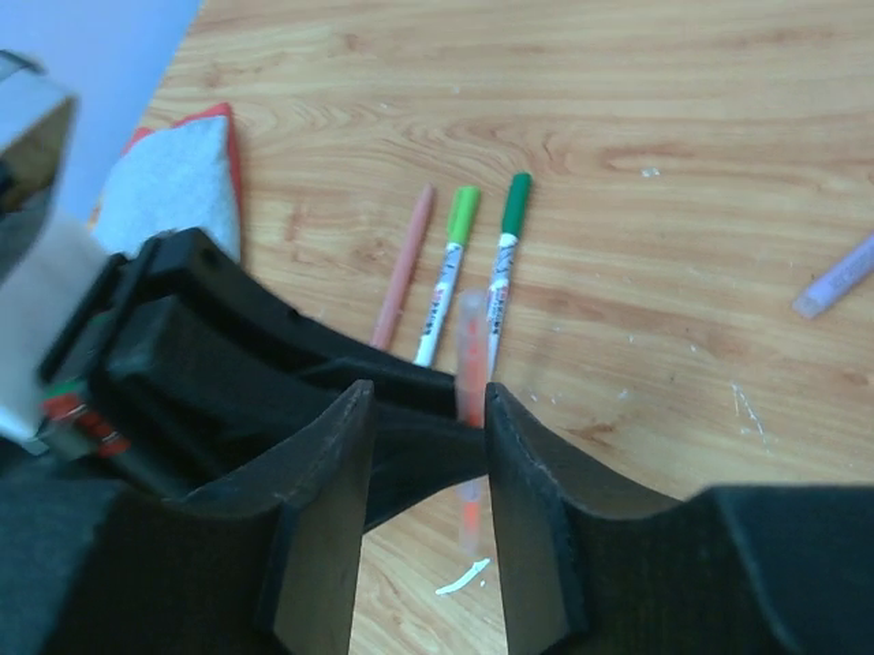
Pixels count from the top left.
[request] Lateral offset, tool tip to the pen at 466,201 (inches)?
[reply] right 1.1 inches
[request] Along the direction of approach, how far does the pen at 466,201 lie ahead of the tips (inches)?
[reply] about 7.8 inches
